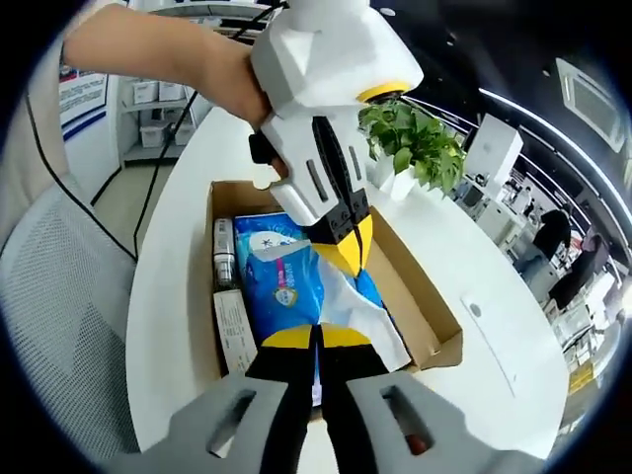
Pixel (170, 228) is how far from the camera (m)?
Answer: Roughly 0.28 m
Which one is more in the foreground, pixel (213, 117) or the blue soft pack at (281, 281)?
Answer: The blue soft pack at (281, 281)
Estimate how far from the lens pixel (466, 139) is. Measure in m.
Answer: Roughly 4.03 m
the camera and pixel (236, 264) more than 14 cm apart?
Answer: Yep
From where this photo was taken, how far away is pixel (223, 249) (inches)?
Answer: Roughly 10 in
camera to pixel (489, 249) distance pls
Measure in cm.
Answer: Roughly 63 cm
